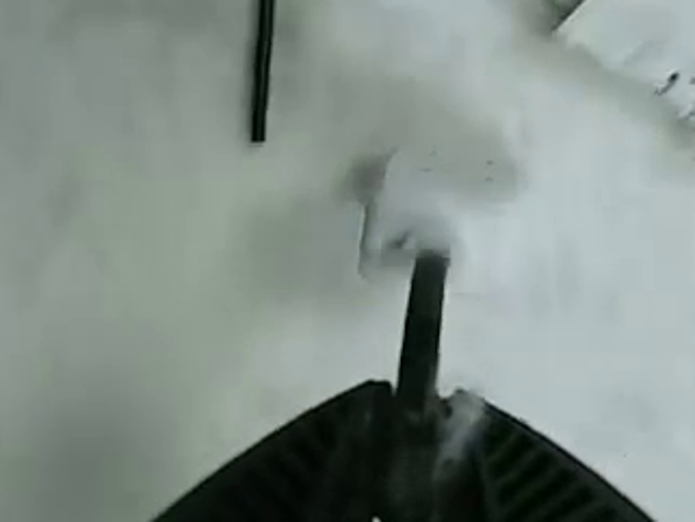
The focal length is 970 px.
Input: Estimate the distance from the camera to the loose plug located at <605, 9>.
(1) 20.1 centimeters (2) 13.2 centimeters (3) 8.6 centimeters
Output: 1
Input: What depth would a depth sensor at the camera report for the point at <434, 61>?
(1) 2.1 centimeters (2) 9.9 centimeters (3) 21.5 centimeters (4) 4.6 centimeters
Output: 3
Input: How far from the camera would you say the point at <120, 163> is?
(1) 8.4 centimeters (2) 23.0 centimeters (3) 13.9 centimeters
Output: 2
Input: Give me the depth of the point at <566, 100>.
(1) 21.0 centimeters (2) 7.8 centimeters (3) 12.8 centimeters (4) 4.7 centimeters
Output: 1
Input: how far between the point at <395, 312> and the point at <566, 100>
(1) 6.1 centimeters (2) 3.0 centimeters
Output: 1
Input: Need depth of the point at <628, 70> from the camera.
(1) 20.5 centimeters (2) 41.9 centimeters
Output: 1
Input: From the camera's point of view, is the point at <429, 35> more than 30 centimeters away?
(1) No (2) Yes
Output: 1
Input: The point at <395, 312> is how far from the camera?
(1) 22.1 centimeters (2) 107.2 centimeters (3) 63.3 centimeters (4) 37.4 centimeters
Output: 1
